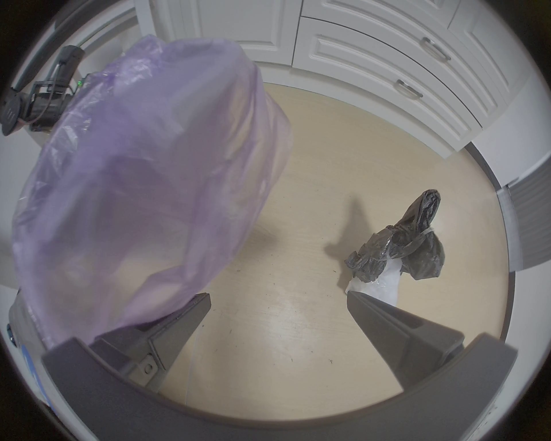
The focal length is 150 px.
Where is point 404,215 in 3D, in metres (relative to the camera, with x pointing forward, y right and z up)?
(0.174, 0.189, 0.007)

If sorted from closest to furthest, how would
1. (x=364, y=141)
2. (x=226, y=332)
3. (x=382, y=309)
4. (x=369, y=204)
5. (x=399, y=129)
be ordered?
1. (x=382, y=309)
2. (x=226, y=332)
3. (x=369, y=204)
4. (x=364, y=141)
5. (x=399, y=129)

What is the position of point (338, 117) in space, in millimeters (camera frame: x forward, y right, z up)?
(401, 205, 337)

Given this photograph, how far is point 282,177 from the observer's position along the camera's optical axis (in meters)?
0.31

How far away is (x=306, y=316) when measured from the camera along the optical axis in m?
0.23

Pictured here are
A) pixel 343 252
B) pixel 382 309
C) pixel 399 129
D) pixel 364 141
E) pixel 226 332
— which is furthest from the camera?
pixel 399 129

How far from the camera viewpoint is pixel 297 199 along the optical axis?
0.978 ft

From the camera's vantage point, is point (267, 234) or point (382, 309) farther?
point (267, 234)

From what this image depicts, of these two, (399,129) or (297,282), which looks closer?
(297,282)

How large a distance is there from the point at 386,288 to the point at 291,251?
0.562 feet

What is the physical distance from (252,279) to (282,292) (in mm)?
57

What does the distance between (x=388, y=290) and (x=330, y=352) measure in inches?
6.06

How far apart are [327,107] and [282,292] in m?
0.56

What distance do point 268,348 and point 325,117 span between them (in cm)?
59.7

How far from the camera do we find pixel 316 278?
25.2cm

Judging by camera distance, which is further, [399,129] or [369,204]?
[399,129]

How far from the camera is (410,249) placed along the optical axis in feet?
0.47

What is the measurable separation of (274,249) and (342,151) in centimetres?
30.8

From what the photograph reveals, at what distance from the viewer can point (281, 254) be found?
0.861 ft

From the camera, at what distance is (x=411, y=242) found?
144mm

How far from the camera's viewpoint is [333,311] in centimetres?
23.4

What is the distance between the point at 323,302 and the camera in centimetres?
23.9

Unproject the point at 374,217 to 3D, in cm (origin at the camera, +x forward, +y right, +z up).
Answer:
(29.7, 22.4, 0.7)
